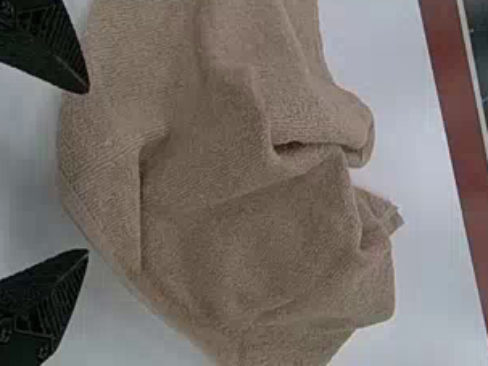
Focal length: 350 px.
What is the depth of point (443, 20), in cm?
232.2
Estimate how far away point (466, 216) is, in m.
2.38
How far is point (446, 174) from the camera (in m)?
0.49
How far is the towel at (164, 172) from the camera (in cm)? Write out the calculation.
Actual size: about 22.8 cm
Opposite edges: (60, 172), (348, 172)
Size in pixels = 348 - 60 = 288 px
Distance = focal length * actual size / size in pixels = 350 * 22.8 / 288 = 27.7 cm
